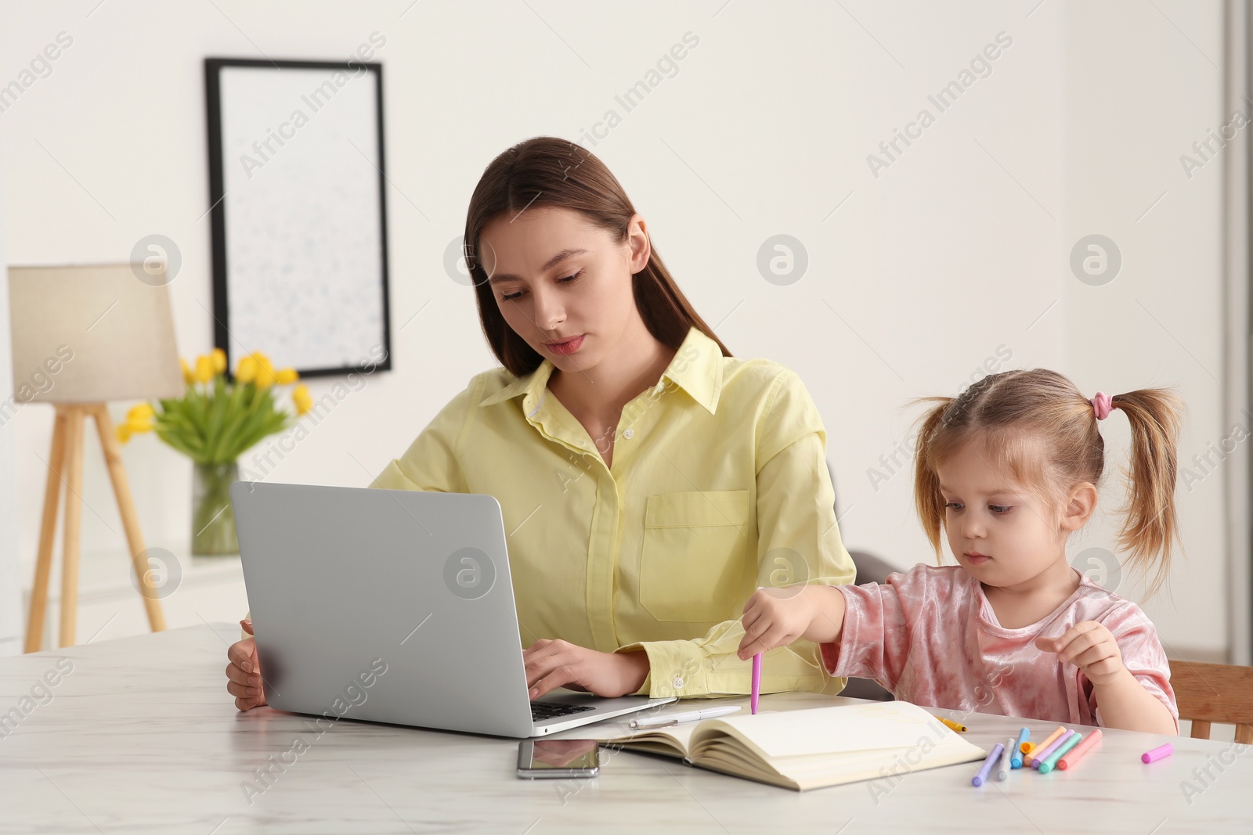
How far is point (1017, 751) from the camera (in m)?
3.107
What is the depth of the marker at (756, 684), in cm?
329.2
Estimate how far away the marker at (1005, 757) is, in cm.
307.6
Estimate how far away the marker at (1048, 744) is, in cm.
311.9
